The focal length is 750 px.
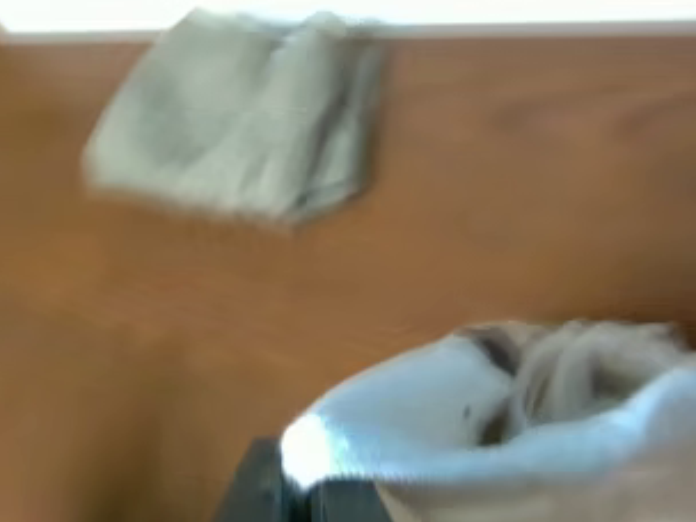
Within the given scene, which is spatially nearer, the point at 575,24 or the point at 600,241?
the point at 600,241

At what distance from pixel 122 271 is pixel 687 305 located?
45.5 centimetres

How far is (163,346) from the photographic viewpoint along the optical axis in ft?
1.967

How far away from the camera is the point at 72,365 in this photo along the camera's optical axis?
624 mm

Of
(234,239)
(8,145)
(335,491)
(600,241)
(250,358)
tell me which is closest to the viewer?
(335,491)

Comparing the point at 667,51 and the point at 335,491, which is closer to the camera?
the point at 335,491

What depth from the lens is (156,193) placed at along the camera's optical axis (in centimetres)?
65.0

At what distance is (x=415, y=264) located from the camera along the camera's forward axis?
0.554 metres

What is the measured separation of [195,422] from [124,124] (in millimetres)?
289

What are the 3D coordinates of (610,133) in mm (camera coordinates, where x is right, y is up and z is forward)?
(191, 94, 551)

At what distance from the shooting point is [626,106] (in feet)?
1.835

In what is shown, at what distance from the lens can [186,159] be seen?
647 millimetres

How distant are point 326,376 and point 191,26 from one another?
367 mm

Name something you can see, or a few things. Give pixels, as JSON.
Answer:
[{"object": "T-shirt", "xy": [580, 477]}]

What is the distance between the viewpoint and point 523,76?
609mm

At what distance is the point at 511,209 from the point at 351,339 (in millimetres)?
151

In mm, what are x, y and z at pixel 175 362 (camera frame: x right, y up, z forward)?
(-138, -80, 586)

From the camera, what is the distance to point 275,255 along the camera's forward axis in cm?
60.8
